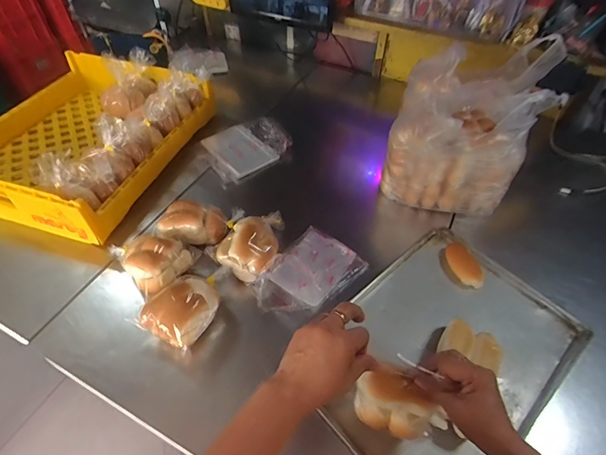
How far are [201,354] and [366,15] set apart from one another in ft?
3.636

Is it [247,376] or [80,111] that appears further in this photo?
[80,111]

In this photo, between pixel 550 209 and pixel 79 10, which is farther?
pixel 79 10

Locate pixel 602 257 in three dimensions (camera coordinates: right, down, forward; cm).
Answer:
(69.1, 6.8, 81.7)

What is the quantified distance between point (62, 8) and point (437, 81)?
2457mm

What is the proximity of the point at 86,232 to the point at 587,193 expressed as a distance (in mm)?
1158

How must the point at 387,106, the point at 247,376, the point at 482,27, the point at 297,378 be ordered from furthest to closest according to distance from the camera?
the point at 387,106, the point at 482,27, the point at 247,376, the point at 297,378

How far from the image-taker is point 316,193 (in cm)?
101.3

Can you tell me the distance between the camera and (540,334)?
0.647 metres

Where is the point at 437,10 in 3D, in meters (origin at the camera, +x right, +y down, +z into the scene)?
(0.409, -0.657, 1.075)

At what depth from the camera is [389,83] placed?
1.277 m

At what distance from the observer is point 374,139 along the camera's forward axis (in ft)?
4.195

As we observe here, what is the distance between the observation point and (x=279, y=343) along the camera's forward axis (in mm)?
660

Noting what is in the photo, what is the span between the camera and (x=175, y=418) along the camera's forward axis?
601 mm

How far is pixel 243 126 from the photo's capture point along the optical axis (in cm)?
102.6

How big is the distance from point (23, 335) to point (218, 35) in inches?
50.99

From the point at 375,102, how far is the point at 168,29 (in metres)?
0.886

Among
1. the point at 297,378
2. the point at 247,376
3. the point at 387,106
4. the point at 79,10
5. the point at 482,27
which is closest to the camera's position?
the point at 297,378

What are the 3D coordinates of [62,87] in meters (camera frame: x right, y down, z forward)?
(-0.740, -0.430, 1.089)

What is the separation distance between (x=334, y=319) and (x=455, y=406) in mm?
170

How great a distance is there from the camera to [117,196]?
2.553 ft

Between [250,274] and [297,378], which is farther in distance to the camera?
[250,274]

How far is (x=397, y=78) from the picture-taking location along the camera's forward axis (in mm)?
1264
